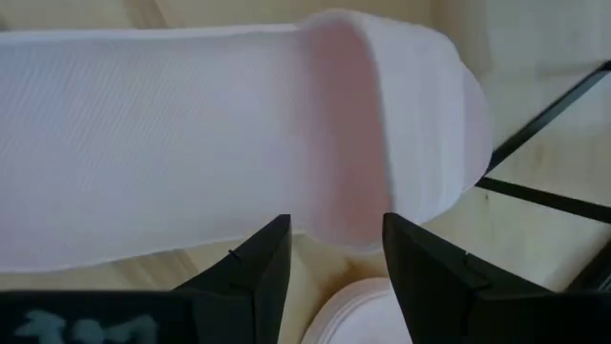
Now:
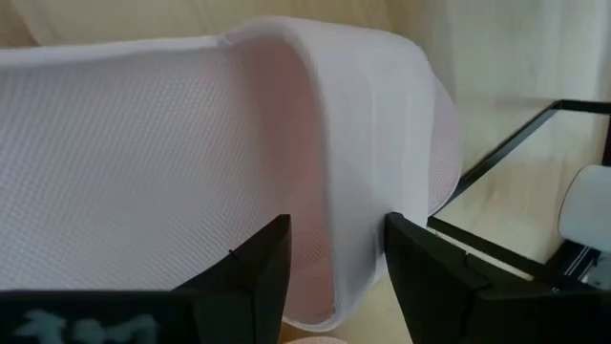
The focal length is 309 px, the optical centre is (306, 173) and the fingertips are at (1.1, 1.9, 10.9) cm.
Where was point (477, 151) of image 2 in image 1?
[522, 116]
